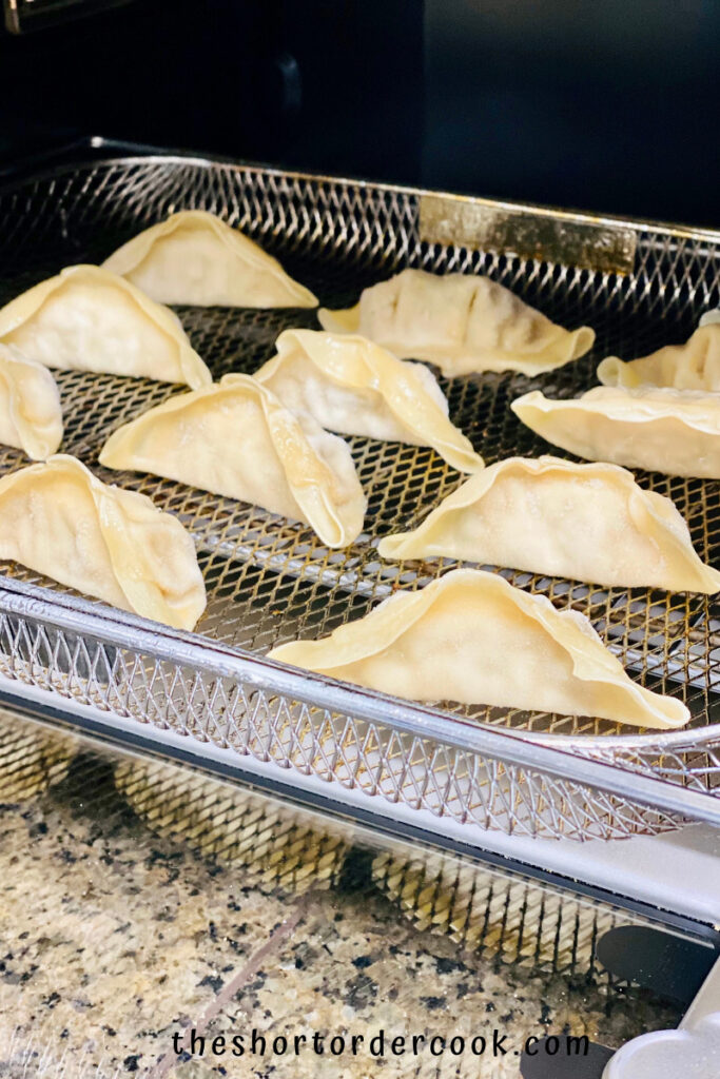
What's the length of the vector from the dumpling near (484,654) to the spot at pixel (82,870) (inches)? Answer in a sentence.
My estimate is 4 inches.

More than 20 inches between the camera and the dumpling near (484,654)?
Nope

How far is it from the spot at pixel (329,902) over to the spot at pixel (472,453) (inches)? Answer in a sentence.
It's about 6 inches.

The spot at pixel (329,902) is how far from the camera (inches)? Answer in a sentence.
The depth is 15 inches.

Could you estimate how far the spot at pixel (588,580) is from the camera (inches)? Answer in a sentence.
Its depth is about 17 inches.

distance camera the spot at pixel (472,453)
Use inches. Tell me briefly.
Depth: 19 inches.

